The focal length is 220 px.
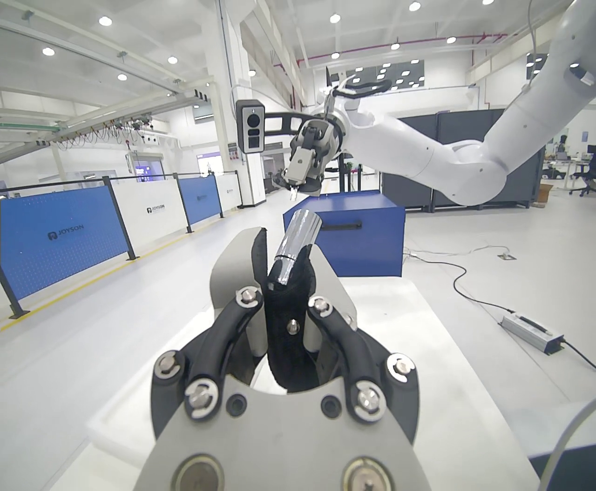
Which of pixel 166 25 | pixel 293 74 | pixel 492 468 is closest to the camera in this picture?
pixel 492 468

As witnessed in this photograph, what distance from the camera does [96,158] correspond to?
545.6 centimetres

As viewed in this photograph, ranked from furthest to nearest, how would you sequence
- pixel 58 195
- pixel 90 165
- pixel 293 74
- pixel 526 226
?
pixel 293 74 → pixel 90 165 → pixel 526 226 → pixel 58 195

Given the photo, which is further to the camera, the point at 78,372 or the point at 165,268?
the point at 165,268

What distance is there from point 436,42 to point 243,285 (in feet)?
28.936

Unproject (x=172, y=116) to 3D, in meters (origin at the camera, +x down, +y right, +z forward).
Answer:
(-3.732, -3.141, 6.065)

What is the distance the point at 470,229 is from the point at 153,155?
726.0 centimetres

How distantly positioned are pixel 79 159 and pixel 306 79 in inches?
282.53

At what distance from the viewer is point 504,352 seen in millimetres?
1025

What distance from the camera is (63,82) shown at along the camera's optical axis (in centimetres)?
431.4

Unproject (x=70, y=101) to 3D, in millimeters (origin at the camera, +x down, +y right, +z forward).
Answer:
(-3715, -5396, 5090)

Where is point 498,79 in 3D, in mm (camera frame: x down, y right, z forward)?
(-4646, 5854, 5463)

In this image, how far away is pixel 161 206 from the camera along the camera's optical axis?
150.55 inches

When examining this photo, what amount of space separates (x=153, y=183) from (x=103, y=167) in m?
3.322

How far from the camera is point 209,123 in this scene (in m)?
5.968

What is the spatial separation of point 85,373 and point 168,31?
5.929 metres

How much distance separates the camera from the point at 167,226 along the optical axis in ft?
13.033

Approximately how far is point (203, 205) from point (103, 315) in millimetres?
3531

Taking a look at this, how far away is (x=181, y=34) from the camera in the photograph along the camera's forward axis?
424.4cm

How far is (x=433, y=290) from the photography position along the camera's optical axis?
164.2 cm

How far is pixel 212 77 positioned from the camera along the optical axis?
4.477 m

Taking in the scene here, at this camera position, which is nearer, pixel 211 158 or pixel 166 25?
pixel 166 25

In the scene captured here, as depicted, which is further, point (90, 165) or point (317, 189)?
point (90, 165)
